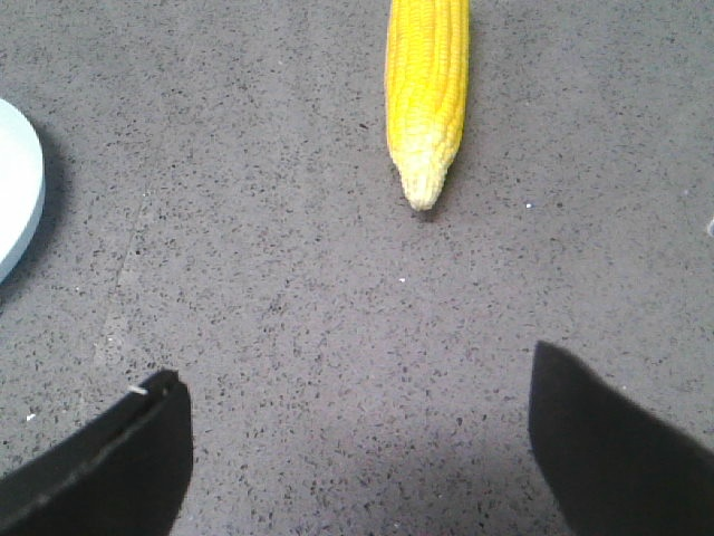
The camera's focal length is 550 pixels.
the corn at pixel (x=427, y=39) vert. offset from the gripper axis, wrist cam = Up 3.0 in.
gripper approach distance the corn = 9.8 in.
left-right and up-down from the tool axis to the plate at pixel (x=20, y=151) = Left 7.7 in; up 0.6 in.
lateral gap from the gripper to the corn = Right 1.5 in.
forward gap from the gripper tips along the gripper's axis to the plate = 8.6 in.
